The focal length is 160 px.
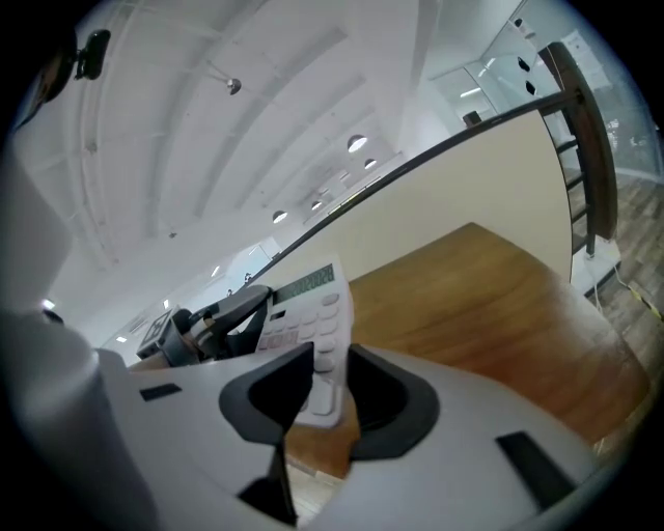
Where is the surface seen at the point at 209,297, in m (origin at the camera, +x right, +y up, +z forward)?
(-4.465, -1.110, 4.699)

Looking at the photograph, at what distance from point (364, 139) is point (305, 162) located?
74.57 inches

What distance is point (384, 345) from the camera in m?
0.284

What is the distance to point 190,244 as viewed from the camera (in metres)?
3.172

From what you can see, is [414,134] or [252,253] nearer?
[414,134]

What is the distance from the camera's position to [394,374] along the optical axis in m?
0.060

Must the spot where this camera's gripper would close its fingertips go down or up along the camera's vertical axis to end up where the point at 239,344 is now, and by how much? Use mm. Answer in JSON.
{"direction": "down", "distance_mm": 36}

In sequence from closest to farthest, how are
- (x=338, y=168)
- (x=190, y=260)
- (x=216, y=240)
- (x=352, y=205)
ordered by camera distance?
1. (x=352, y=205)
2. (x=190, y=260)
3. (x=216, y=240)
4. (x=338, y=168)

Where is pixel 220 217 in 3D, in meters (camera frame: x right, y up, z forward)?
(-3.335, 1.441, 3.923)

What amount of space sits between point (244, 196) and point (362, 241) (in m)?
4.763

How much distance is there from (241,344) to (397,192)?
567 mm

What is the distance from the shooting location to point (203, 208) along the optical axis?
3304mm

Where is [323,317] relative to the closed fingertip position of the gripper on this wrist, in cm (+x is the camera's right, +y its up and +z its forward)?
(-0.2, 1.0, 2.1)

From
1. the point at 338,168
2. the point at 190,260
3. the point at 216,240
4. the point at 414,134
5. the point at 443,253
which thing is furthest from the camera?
the point at 338,168

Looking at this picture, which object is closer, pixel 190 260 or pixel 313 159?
pixel 190 260

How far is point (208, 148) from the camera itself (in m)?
2.047

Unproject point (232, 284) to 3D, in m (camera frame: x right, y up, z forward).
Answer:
(-3.853, -0.709, 5.372)

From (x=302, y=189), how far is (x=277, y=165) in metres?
1.558

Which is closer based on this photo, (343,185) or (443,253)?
(443,253)

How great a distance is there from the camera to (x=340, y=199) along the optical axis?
5.745 meters

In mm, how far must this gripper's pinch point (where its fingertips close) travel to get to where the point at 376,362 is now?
44

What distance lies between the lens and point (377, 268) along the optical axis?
62.0 cm

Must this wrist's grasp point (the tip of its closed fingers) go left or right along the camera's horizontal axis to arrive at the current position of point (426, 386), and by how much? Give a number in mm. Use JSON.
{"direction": "right", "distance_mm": 45}

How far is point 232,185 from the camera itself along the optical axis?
132.39 inches

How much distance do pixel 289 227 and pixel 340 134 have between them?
3.836m

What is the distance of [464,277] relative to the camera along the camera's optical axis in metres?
0.285

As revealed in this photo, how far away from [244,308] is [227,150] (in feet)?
12.796
